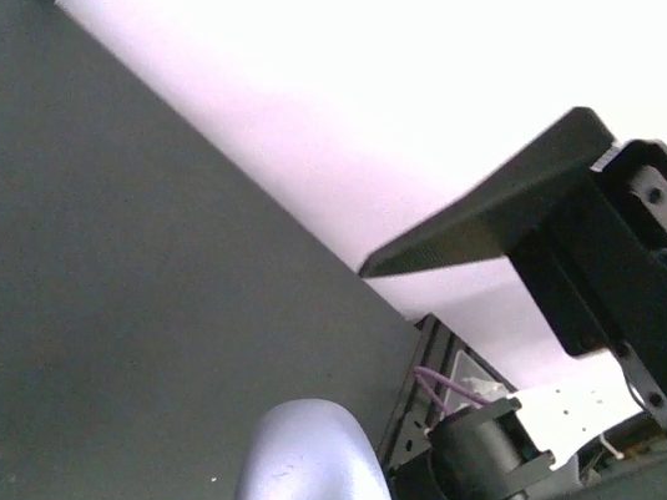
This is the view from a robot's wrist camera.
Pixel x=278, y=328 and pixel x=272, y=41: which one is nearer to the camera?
pixel x=278, y=328
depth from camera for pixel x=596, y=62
23.5 inches
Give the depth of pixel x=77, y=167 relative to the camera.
21.5 inches
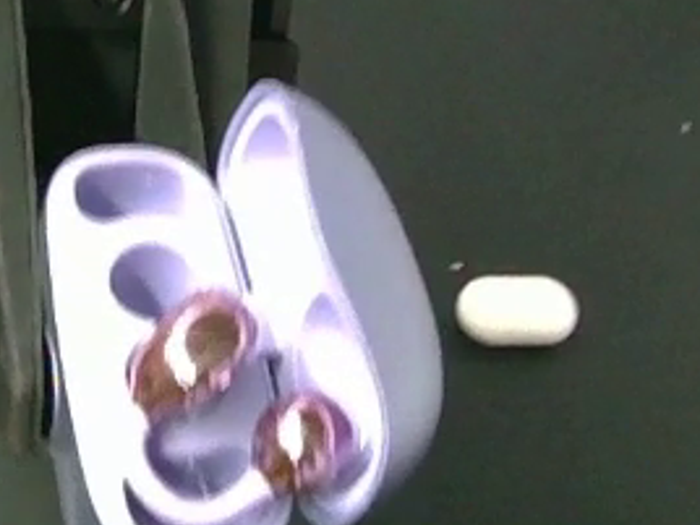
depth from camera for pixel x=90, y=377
5.7 inches
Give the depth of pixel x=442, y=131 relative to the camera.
29.0 inches
